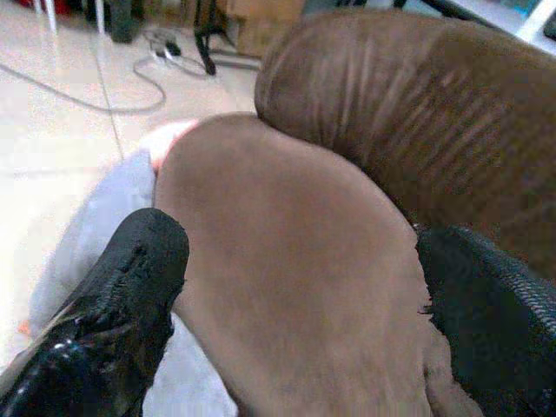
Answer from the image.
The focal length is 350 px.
[request] Estimate the camera's range to the surface at (16, 191). Use centimeters. A rough figure will do. Say it as you would aloud.
[reply] ninety-nine centimetres
[request] What's the depth to the surface at (277, 281) (centimeters)? A rough figure will do. Say it as you would aloud.
[reply] fifty-two centimetres
[request] How far is the surface at (431, 212) beyond the surface at (273, 215) as seen from the camera (centimeters)? A rough figure will do. Say it as you would aloud.
[reply] eleven centimetres
[request] From where the camera is, is the surface at (283, 349) the more distant one compared to the surface at (195, 200)? Reply YES or NO.
[reply] NO
[request] What distance separates the surface at (218, 216) from the camera (centimeters)? A rough figure will do. Say it as you would aloud.
[reply] fifty-eight centimetres
[request] Judging from the image, how far is the surface at (273, 215) from the surface at (16, 191) (centimeters)? A rough figure will do. Say it as you would aloud.
[reply] eighty-two centimetres
[request] Estimate how far the surface at (218, 216) lies from the surface at (283, 349) in the physical scene. Use centimeters. A rough figure will do. Say it as you would aloud.
[reply] twenty-three centimetres
